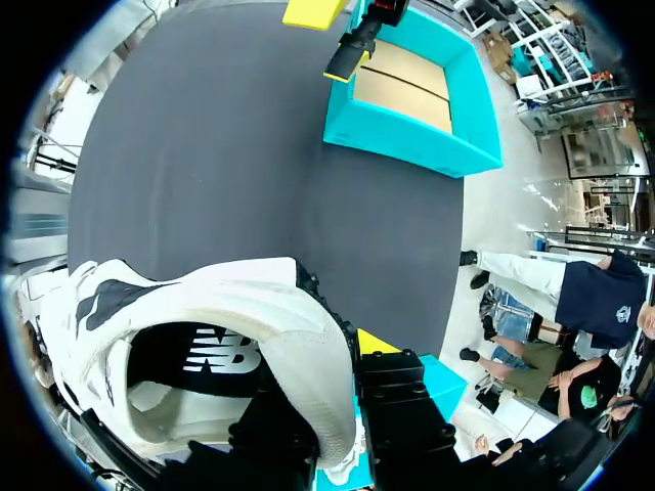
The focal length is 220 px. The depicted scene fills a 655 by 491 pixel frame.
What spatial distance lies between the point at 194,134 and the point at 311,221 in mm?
273

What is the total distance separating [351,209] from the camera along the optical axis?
36.0 centimetres

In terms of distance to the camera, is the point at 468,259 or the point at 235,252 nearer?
the point at 235,252

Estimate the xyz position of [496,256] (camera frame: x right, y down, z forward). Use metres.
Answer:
(1.025, 0.029, 1.180)

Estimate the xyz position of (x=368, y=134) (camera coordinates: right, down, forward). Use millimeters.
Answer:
(38, -176, 288)

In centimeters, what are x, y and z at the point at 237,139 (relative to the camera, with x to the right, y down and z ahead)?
(-17.9, -18.9, 29.6)

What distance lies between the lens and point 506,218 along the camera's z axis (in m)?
1.597

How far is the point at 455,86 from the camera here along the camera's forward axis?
36.2 centimetres

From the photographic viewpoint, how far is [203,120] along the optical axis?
27.0cm

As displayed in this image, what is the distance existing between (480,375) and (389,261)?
241.4cm

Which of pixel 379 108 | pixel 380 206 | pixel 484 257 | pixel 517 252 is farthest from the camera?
pixel 517 252

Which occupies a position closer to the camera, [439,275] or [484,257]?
[439,275]

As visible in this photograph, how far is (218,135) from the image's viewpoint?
0.284 metres

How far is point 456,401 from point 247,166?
597 millimetres

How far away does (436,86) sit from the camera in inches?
15.08

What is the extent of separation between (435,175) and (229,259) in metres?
0.424

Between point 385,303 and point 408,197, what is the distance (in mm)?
206

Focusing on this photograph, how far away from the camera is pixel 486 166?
0.996ft

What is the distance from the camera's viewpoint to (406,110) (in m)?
0.370

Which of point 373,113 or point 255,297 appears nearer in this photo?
point 255,297

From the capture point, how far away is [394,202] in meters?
0.382

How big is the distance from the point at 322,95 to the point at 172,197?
32.7cm

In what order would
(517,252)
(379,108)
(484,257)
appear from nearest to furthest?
(379,108) → (484,257) → (517,252)
